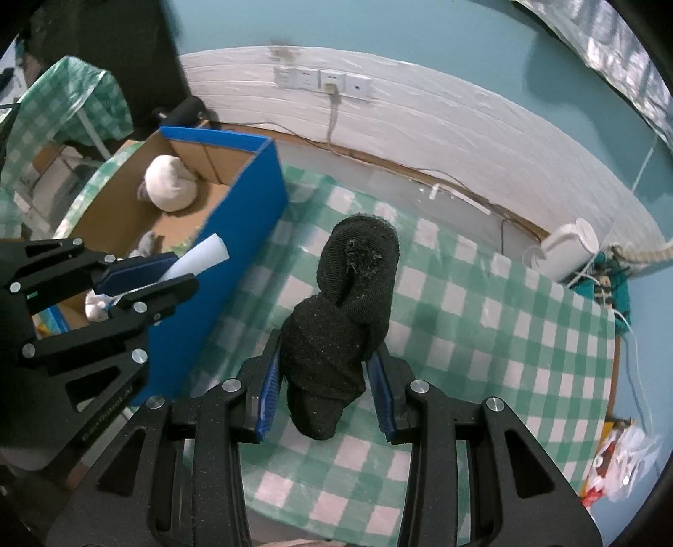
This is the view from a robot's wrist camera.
Question: How far is the green checked table at pixel x=505, y=337 from where the picture was taken, in inches? Reply in plain English.
Answer: Around 10.8 inches.

Question: Okay, the roll at pixel x=198, y=257 versus the box at pixel x=248, y=219: which one's closer to the camera? Reply in plain English.
Answer: The roll, I think.

Question: Depth estimate for the point at x=525, y=287, please. Report lengths in inches. Reply in plain English.
Answer: The depth is 11.2 inches.

Question: So how far away from us is the point at x=180, y=147 in this picture, in inches? Reply in plain English.
Answer: 12.8 inches from the camera.

